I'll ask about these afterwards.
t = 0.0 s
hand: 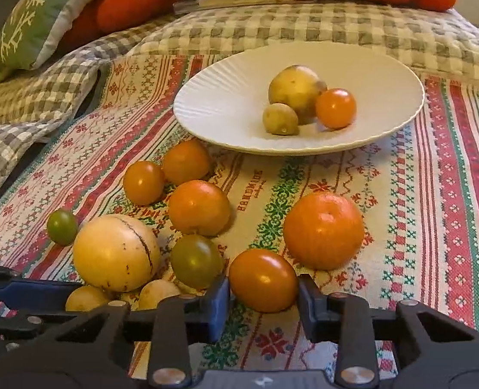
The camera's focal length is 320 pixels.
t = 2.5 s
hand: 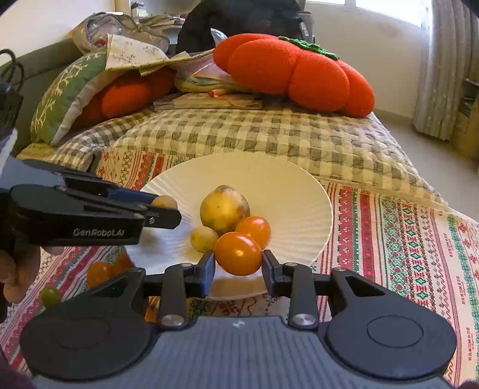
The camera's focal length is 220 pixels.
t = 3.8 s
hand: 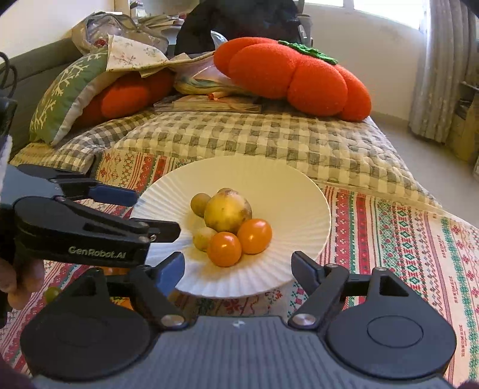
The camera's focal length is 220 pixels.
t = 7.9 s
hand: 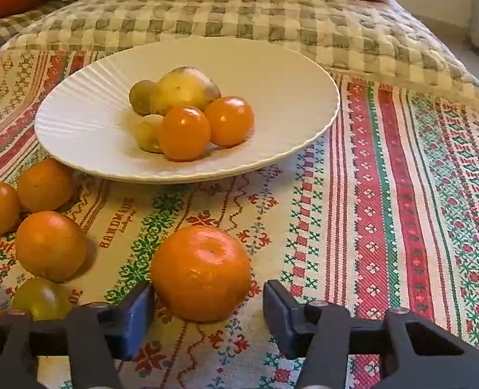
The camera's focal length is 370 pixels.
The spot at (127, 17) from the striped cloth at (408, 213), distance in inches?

13.1 in

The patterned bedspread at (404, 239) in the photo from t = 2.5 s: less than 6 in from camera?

no

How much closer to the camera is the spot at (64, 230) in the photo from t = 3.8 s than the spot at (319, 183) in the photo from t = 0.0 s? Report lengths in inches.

5.5 in

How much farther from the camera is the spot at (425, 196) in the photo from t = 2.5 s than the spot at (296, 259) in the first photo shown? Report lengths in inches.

2.9 in

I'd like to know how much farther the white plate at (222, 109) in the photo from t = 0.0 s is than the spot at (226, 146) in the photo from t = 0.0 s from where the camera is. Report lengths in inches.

3.2 in

